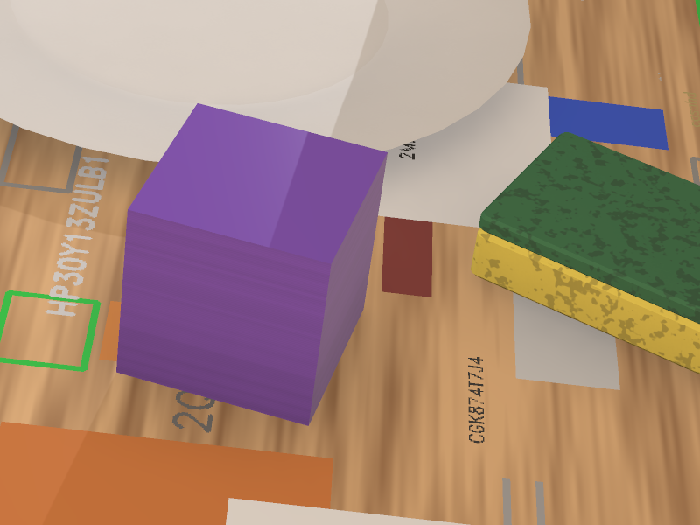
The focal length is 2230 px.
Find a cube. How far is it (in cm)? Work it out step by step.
Position in the image: (248, 262)
Endpoints: (209, 397), (280, 124)
Apparent size = √((280 − 209)² + (397 − 124)²) = 282 px
Real size ≈ 8.5 cm
Depth = focal length × real size ÷ apparent size = 2230 × 8.5 ÷ 282 = 67.2 cm
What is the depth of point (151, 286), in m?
0.647
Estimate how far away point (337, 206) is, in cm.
64.6
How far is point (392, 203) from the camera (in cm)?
75.6
